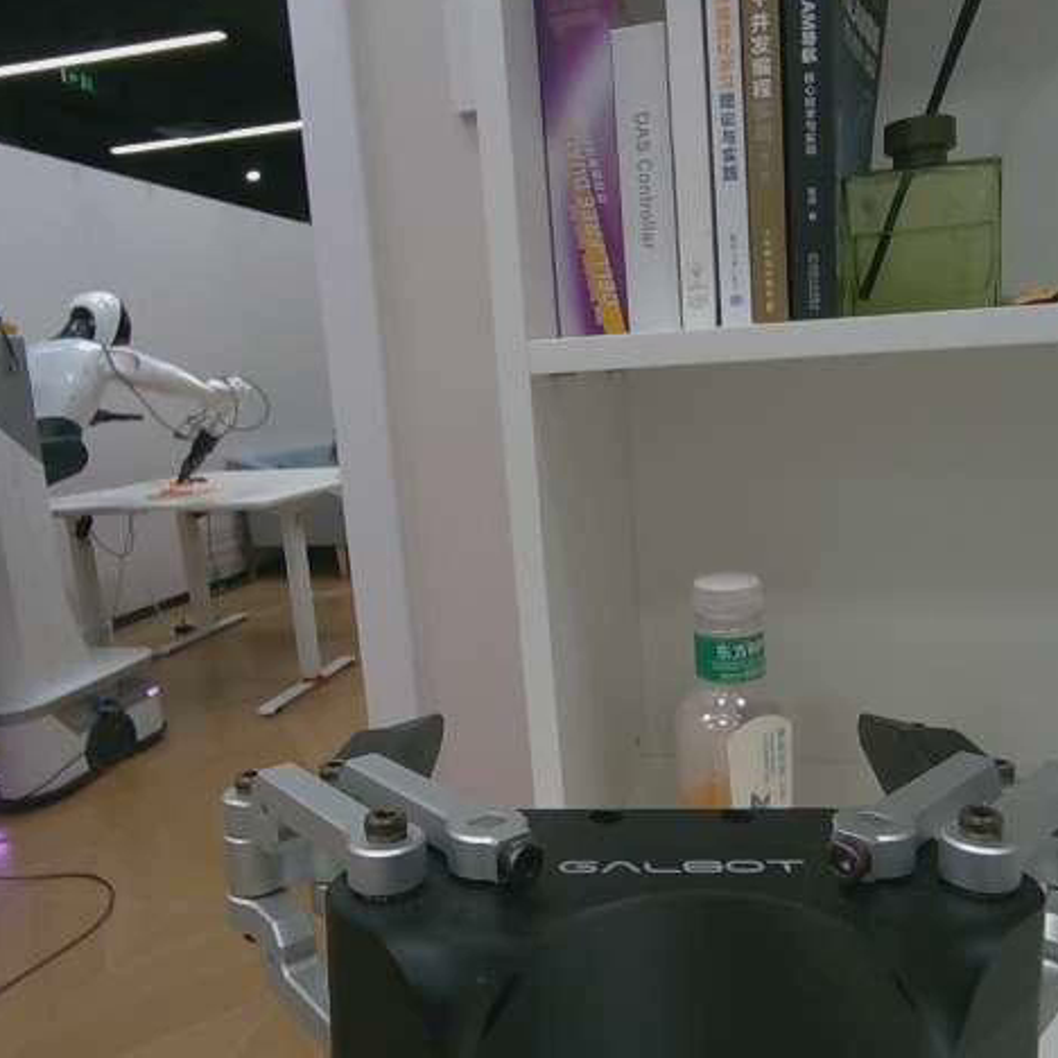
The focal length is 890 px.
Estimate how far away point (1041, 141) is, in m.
0.614
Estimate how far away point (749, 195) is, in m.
0.488
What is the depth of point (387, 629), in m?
0.805
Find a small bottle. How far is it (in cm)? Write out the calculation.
Location: (726, 695)
Opposite edges: (694, 687), (763, 696)
Size in pixels = sqrt((763 - 694)^2 + (696 - 687)^2) = 70 px
Real size: about 4.1 cm
Depth = focal length * real size / size in pixels = 890 * 4.1 / 70 = 52.1 cm
